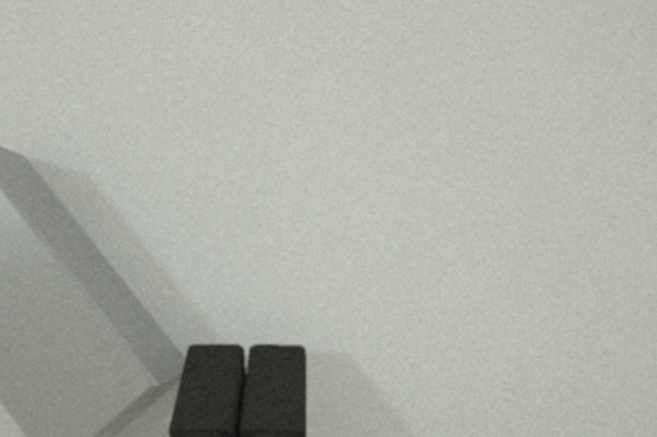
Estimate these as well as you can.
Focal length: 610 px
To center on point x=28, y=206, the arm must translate left.
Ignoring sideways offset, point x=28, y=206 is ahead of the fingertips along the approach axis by 14 mm.
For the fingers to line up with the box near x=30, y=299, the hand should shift 39 mm to the left.
